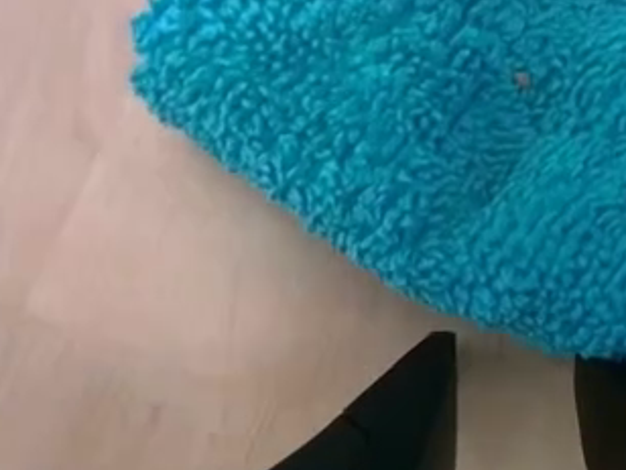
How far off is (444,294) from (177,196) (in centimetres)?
4.6

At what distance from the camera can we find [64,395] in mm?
109

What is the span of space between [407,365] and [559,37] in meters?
0.058

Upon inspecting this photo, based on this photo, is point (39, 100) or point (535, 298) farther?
point (39, 100)

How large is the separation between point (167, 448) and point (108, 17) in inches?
2.75

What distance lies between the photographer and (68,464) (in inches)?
4.25

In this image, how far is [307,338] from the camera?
108 mm

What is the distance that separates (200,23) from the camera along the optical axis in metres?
0.102

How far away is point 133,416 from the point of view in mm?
108

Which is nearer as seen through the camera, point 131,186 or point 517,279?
point 517,279

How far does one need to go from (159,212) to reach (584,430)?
0.243 feet

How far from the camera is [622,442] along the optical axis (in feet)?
0.240

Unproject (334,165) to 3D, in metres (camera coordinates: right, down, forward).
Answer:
(0.004, -0.010, 0.100)

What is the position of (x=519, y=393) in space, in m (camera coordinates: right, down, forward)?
(0.034, 0.026, 0.104)

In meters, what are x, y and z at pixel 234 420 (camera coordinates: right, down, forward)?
(-0.012, 0.029, 0.107)

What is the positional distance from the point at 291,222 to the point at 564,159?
4.5 cm

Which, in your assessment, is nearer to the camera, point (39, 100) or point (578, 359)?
point (578, 359)

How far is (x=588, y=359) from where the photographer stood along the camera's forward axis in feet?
0.290

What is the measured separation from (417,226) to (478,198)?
0.011 meters

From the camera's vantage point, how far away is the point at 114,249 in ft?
0.367

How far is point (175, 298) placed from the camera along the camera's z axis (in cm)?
11.0
